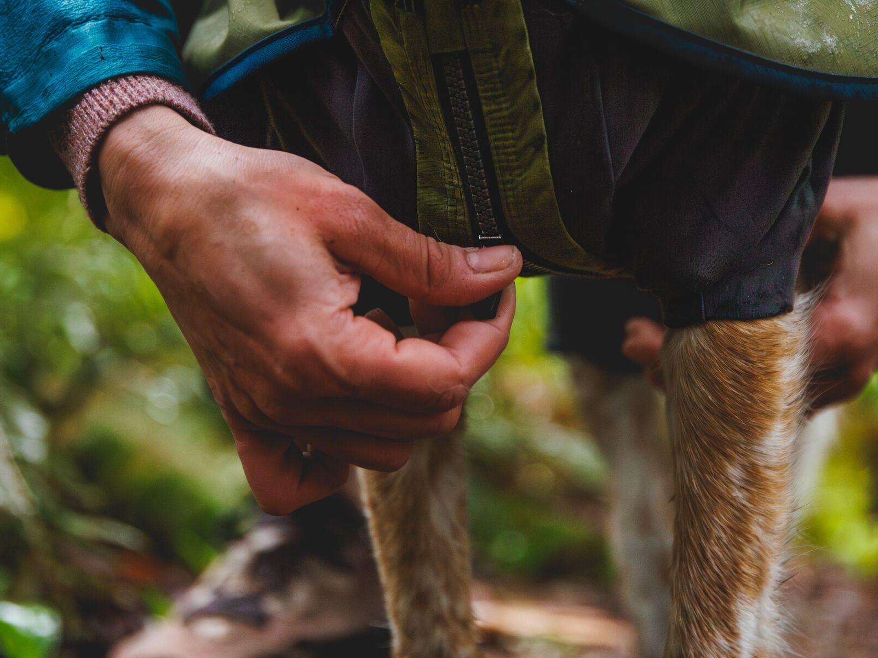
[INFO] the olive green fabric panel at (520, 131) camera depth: 57.4 cm
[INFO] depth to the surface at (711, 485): 62.0 cm
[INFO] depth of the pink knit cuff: 59.2 cm
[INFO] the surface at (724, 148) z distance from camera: 59.1 cm
